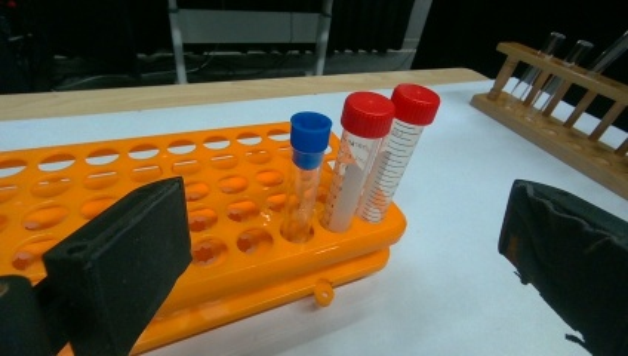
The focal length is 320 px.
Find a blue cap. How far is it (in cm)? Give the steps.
Location: (310, 129)
Opposite edges: (311, 111), (311, 168)
Apparent size = 168 − 111 = 57 px
Physical size ≈ 2.3 cm
Distance = focal length × physical size / apparent size = 320 × 2.3 / 57 = 12.9 cm
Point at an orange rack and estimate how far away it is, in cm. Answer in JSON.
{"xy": [254, 270], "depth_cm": 14.9}
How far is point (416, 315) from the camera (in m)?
0.193
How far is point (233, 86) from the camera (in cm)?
43.7
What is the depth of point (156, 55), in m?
1.897
